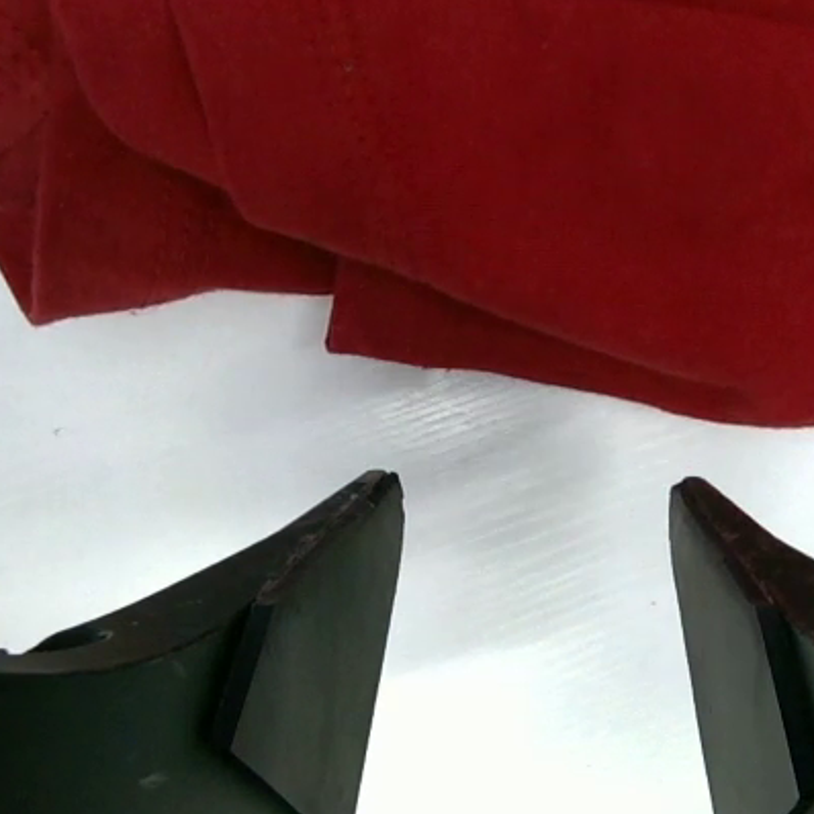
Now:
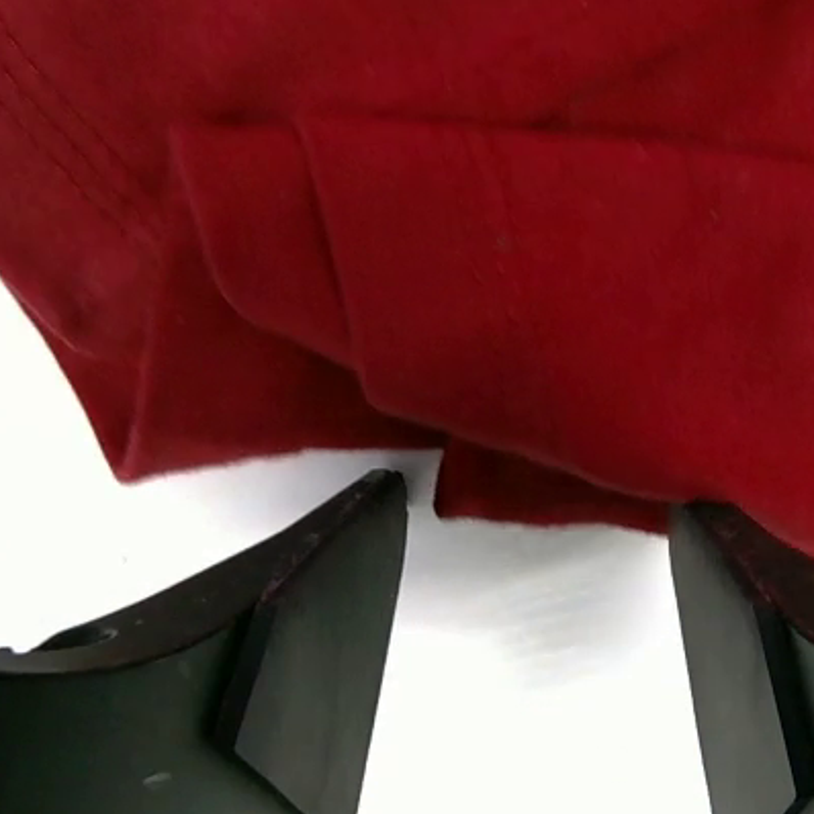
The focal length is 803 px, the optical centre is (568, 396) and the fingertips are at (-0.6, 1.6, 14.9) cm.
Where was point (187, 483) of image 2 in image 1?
[95, 322]
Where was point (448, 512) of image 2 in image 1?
[339, 349]
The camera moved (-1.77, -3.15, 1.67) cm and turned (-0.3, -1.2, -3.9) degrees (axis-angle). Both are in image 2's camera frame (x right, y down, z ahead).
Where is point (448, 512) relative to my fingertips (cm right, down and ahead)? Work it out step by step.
Same point in image 1: (339, 349)
Lens distortion: small
With the camera's turn undone = (339, 349) rotated by (0.3, 1.2, 3.9) degrees = (361, 330)
Parallax in y = 330 - 512 = -182 px
Pixels from centre = 330 - 396 = -66 px
Depth = (focal length * move down - pixels from centre * move ahead) / parallax = (803 * (-3.15) - (-66) * 1.67) / (-182) = (-2529.45 - (-110.22)) / (-182) = -2419.23 / (-182) = 13.3 cm
Right of the camera = (x - centre x) * depth / focal length = (448 - 568) * 13.3 / 803 = -2.0 cm
Down from the camera = (y - centre y) * depth / focal length = (512 - 396) * 13.3 / 803 = 1.9 cm
From the fingertips = (right, down, depth) - fingertips = (-2.0, 1.9, 13.3) - (-0.6, 1.6, 14.9) = (-1.4, 0.3, -1.6) cm
Between the fingers? maybe
